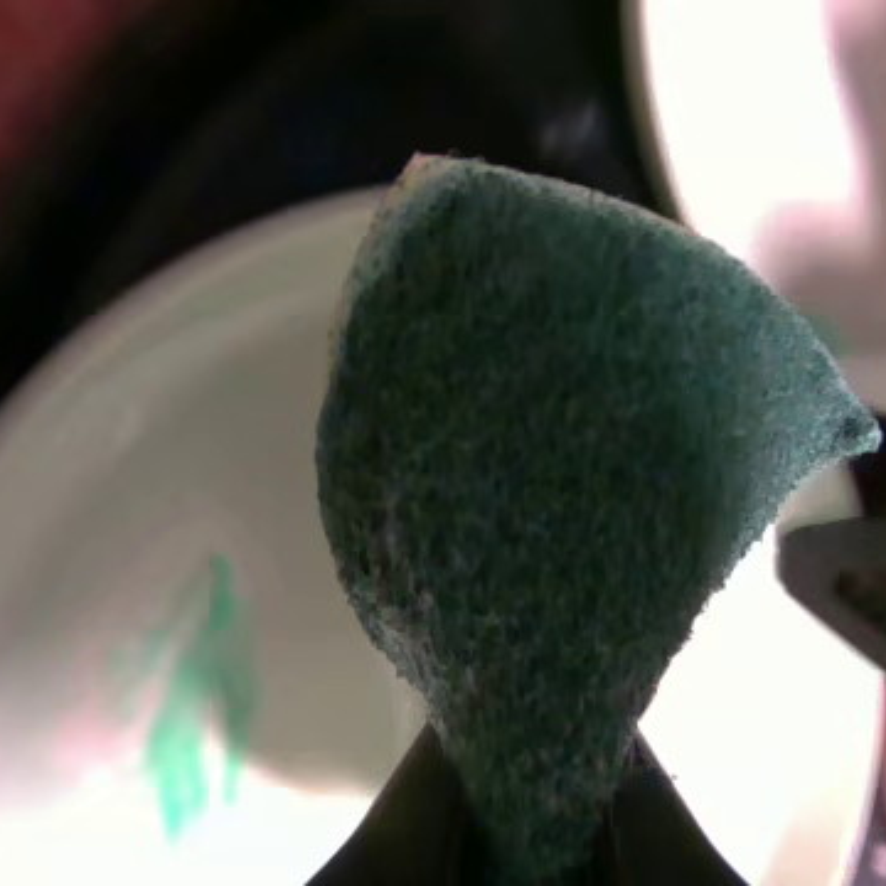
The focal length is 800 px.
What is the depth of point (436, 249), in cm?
7.2
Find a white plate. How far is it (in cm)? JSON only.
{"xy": [111, 601], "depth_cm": 12.4}
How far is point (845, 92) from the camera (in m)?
0.192
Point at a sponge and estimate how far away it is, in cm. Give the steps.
Location: (586, 407)
Edge pixels: (392, 661), (691, 234)
Apparent size = √((691 - 392)² + (661 - 234)²) = 521 px
Physical size ≈ 5.0 cm
Depth = focal length · physical size / apparent size = 800 · 5.0 / 521 = 7.7 cm
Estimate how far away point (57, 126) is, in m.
0.119
